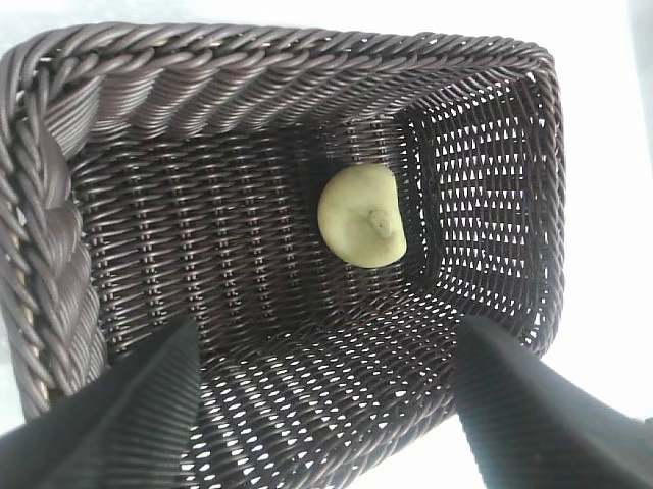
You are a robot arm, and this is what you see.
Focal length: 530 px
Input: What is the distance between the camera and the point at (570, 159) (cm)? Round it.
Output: It's roughly 48 centimeters from the lens.
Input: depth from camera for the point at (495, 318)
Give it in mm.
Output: I'd say 331 millimeters.
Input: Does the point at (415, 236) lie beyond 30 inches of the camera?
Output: No.
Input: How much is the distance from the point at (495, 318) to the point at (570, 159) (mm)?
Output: Just about 222 millimeters.
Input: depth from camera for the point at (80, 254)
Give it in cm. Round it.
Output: 21 centimeters or so.
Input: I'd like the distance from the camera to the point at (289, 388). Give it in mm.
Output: I'd say 264 millimeters.
